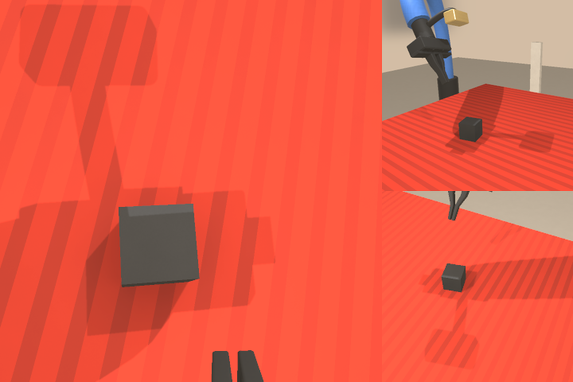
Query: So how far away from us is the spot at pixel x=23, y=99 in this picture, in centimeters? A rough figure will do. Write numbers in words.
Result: Twenty-six centimetres
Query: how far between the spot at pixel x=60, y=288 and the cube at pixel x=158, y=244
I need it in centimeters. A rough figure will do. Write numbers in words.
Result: Seven centimetres
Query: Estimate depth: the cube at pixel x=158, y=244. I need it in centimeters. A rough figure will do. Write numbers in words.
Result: Twenty-one centimetres
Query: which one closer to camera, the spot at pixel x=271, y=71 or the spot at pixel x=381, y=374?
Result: The spot at pixel x=381, y=374
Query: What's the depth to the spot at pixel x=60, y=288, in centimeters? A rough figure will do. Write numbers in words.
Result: Twenty-three centimetres
